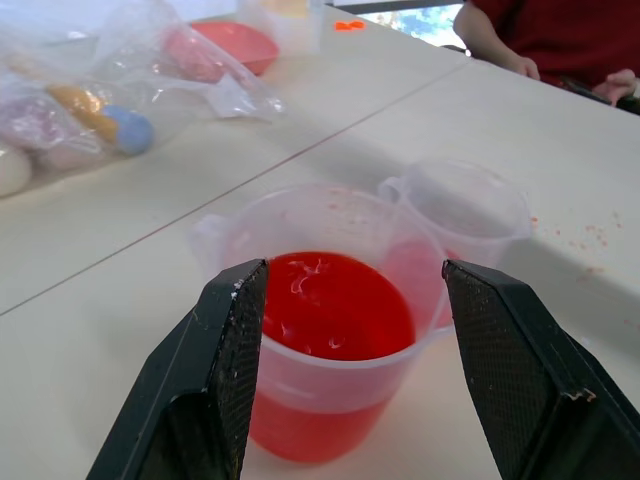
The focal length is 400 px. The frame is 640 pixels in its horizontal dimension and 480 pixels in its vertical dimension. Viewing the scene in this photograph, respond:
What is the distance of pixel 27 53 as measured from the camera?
0.380 m

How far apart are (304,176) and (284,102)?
0.150m

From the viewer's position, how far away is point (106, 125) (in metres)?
0.341

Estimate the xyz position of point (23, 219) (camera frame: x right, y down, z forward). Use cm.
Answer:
(-22.0, -1.7, 29.0)

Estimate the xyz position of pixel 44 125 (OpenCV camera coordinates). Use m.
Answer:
(-0.216, -0.092, 0.306)

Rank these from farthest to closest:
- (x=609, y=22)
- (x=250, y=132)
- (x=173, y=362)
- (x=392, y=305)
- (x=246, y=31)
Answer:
(x=609, y=22), (x=246, y=31), (x=250, y=132), (x=392, y=305), (x=173, y=362)

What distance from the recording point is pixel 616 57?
31.66 inches

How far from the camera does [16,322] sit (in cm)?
22.8

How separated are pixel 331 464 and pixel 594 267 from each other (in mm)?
271

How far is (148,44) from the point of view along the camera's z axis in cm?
44.4

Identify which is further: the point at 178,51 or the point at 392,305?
the point at 178,51

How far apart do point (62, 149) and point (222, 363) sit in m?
0.329

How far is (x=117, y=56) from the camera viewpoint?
434 mm

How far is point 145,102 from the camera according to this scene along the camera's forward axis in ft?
1.274

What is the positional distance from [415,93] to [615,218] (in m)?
0.289

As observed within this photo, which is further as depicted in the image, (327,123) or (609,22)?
(609,22)

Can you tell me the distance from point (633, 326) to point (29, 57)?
56.8cm

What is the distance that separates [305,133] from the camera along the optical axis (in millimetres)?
424

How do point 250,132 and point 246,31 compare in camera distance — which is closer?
point 250,132

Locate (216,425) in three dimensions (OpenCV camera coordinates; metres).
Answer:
(-0.016, 0.029, 0.061)

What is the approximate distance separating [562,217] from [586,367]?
0.354 metres

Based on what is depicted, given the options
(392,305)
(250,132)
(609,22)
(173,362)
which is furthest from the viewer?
(609,22)

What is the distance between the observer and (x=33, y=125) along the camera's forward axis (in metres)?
0.301
